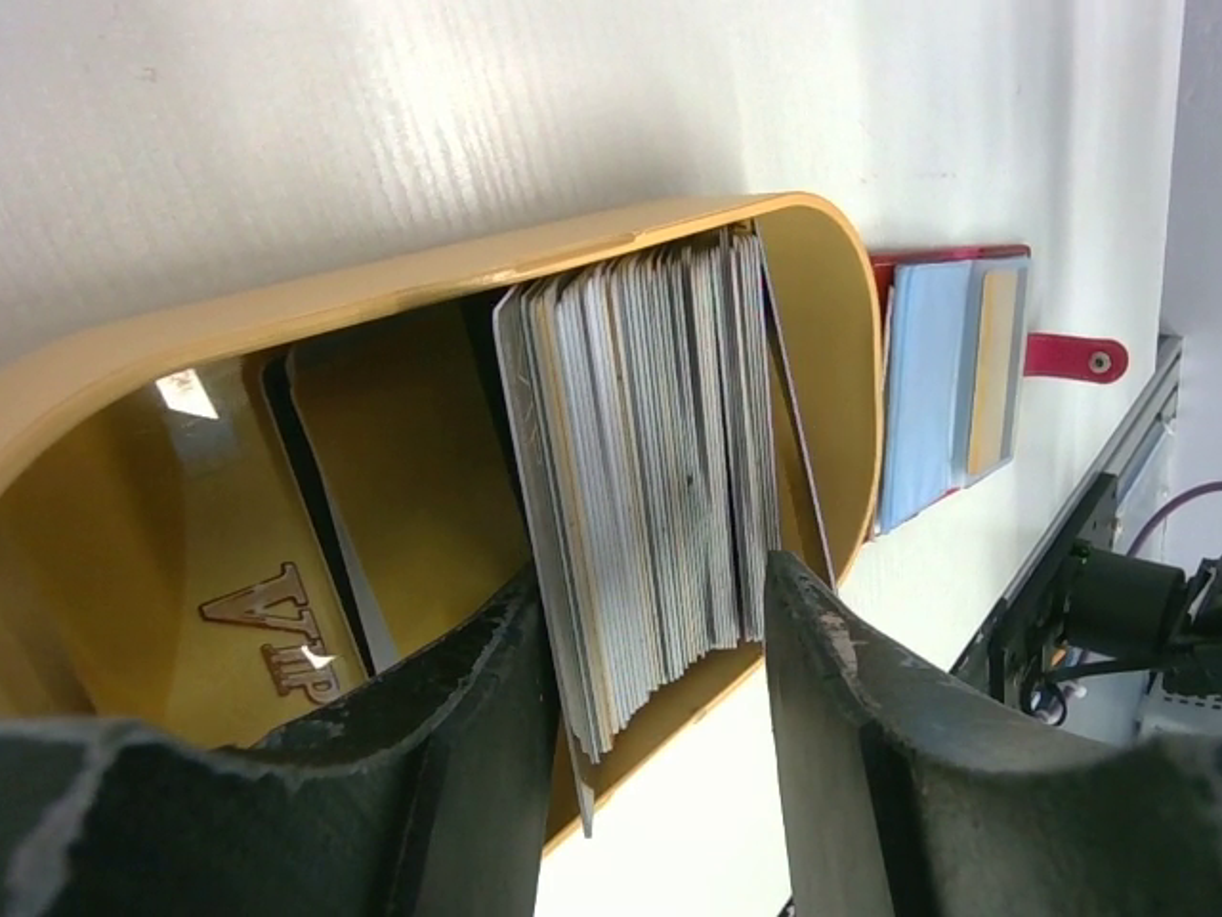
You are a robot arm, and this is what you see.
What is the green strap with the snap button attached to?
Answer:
The strap is red, on a red folder-like item.
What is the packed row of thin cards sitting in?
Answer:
The tan container with rounded ends.
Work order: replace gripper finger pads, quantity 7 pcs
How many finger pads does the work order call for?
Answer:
It calls for 7 pcs.
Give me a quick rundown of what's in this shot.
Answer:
A dark two-fingered gripper reaches into a tan container holding a tightly packed row of thin cards, with a red folder-like item with a snap strap beside it on a white surface.
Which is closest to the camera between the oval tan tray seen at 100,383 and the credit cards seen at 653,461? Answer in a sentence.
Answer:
When the oval tan tray seen at 100,383 and the credit cards seen at 653,461 are compared by distance to the camera, the closer is the oval tan tray.
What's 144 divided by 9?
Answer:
144 divided by 9 is 16.
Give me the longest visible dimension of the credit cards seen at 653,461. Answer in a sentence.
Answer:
Measured along its longest side, the credit cards seen at 653,461 are about 7.8 cm.
